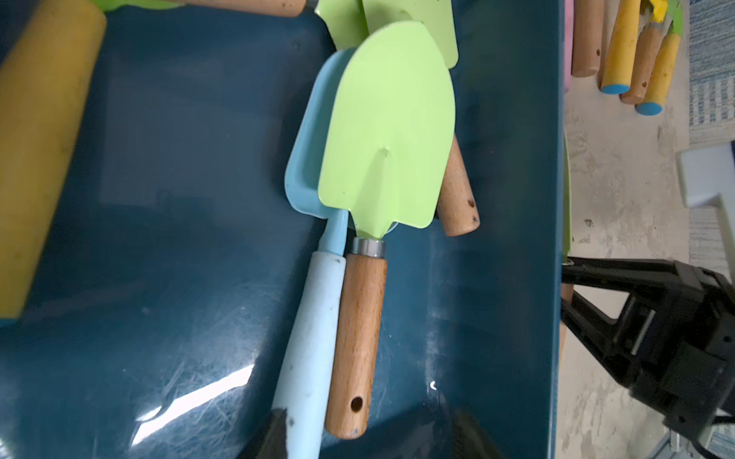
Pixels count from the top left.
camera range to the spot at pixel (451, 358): 0.21 m
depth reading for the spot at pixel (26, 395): 0.12 m
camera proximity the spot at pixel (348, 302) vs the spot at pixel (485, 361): the spot at pixel (348, 302)
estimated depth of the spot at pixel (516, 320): 0.18 m
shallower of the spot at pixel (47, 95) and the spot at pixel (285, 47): the spot at pixel (47, 95)
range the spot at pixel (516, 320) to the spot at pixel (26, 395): 0.21 m
